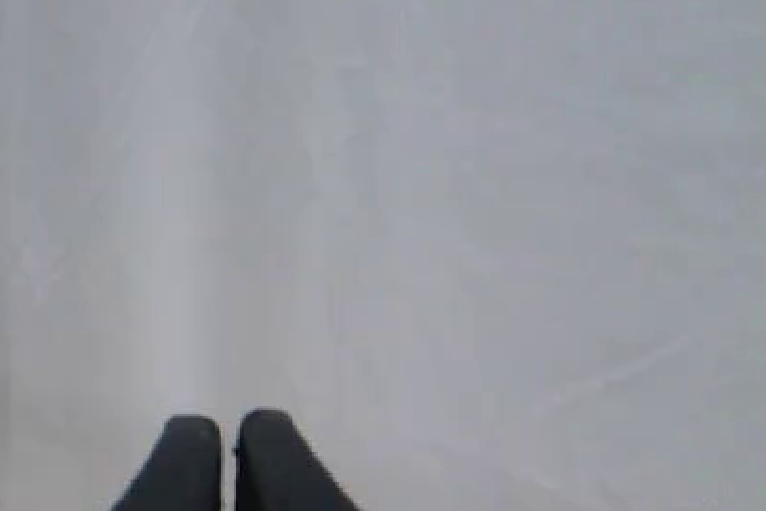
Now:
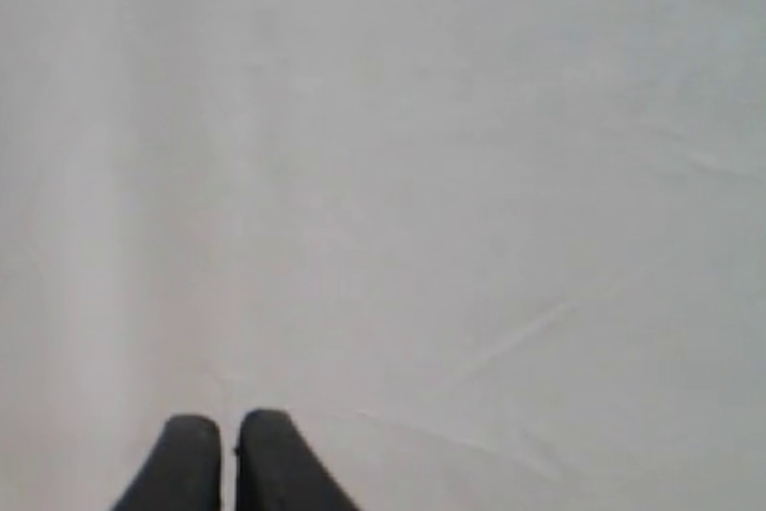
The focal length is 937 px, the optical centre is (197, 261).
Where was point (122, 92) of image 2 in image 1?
[218, 83]
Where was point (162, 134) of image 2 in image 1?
[256, 129]
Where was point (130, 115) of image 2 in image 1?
[224, 107]
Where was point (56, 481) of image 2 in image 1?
[124, 455]
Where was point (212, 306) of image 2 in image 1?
[292, 305]
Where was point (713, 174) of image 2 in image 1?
out of view
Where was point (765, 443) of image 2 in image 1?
out of view
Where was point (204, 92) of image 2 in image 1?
[303, 90]
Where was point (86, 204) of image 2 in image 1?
[173, 192]
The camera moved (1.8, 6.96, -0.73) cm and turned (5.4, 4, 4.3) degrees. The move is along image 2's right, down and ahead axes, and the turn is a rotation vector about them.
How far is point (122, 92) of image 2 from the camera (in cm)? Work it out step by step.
Same point in image 1: (218, 83)
Lens distortion: small
Corrected for the turn = (218, 83) rotated by (-5.4, -4, -4.3) degrees = (143, 174)
Shift in y = 174 - 92 = 82 px
Pixels from centre = 174 - 261 = -87 px
Depth = (focal length · move down - pixels from centre · move ahead) / shift = (937 · 6.96 - (-87) · (-0.73)) / 82 = (6521.52 - 63.51) / 82 = 6458.01 / 82 = 78.8 cm
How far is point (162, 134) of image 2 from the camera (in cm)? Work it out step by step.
Same point in image 1: (256, 129)
Lens distortion: small
Corrected for the turn = (256, 129) rotated by (-5.4, -4, -4.3) degrees = (184, 217)
Shift in y = 217 - 134 = 83 px
Pixels from centre = 217 - 261 = -44 px
Depth = (focal length · move down - pixels from centre · move ahead) / shift = (937 · 6.96 - (-44) · (-0.73)) / 83 = (6521.52 - 32.12) / 83 = 6489.4 / 83 = 78.2 cm
